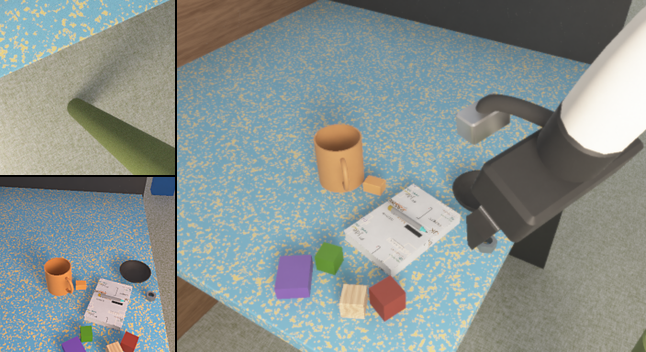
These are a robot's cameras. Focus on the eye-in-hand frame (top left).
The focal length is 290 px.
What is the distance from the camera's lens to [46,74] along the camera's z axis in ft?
4.277

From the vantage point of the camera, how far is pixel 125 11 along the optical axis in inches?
15.85

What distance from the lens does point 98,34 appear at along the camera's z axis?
1.347m

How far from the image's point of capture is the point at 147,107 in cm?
142.8

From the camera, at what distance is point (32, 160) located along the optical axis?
1316 millimetres

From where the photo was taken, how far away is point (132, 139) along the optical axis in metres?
0.617

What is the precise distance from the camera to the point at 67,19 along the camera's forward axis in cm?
38.5

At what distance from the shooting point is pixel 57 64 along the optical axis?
1313 millimetres

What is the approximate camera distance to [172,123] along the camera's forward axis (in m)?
1.464
